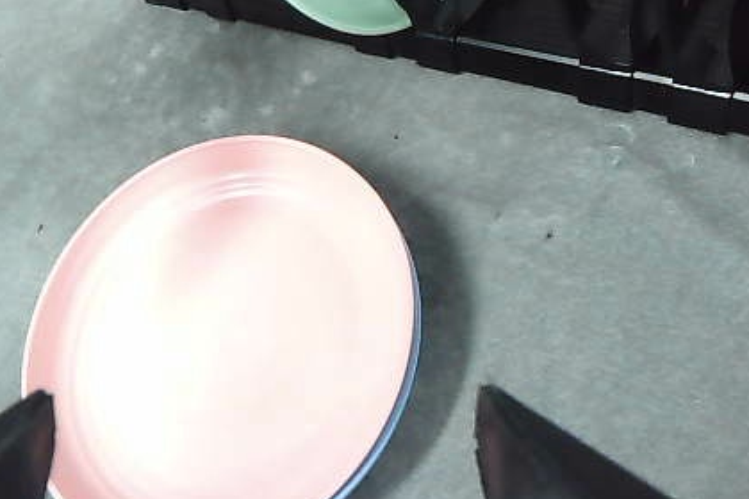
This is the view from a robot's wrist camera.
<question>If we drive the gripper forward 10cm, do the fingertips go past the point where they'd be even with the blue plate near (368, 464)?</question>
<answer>No</answer>
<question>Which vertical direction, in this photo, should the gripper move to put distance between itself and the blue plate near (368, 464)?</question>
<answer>Up</answer>
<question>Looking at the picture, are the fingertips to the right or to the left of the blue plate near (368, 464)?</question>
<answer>Left</answer>
